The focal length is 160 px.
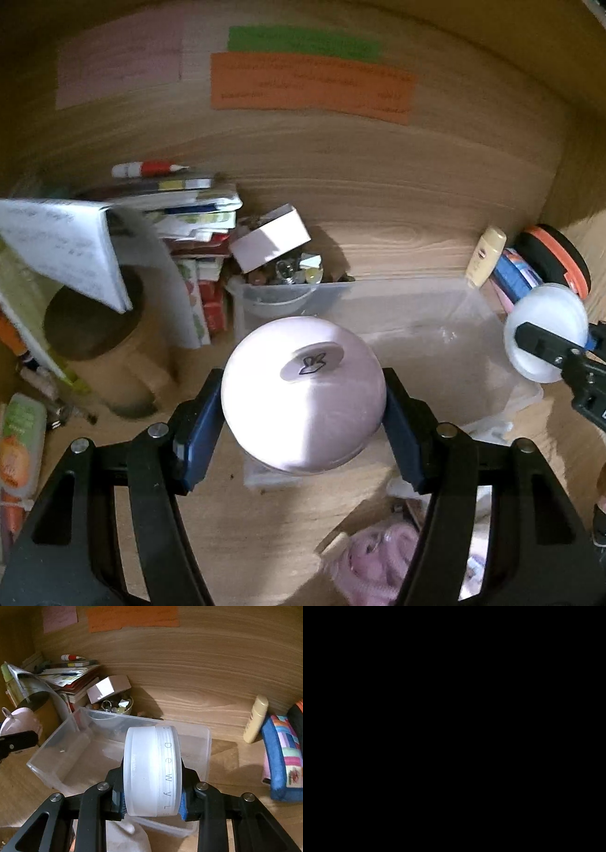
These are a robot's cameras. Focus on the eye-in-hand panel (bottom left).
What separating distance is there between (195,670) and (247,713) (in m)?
0.15

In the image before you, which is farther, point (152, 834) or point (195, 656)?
point (195, 656)

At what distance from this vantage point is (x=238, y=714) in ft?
1.04

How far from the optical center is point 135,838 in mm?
137

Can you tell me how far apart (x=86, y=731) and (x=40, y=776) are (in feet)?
0.50

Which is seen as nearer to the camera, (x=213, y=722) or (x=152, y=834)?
(x=152, y=834)

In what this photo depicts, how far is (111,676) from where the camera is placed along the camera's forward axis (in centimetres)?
29.5

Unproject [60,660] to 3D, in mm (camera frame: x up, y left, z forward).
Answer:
(197, 268, 369)

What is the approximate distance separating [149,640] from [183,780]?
282 mm

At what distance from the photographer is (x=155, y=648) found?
0.28 meters

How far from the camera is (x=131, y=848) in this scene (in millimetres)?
131

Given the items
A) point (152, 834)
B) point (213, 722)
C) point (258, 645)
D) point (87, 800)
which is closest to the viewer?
point (87, 800)

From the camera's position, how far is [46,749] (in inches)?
8.75

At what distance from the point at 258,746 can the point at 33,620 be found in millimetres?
717

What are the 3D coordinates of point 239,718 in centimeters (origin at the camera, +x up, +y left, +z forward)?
(2.2, -20.2, 32.1)

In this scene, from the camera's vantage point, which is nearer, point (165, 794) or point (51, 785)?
point (165, 794)

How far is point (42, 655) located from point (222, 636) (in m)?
0.51

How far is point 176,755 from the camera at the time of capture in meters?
0.09

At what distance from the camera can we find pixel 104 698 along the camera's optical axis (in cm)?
31.7

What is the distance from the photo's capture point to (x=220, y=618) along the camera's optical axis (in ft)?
0.67

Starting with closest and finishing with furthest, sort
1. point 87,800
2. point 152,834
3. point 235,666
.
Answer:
point 87,800, point 152,834, point 235,666

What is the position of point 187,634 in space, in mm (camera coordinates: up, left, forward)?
(174, -68, 245)

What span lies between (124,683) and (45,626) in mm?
321
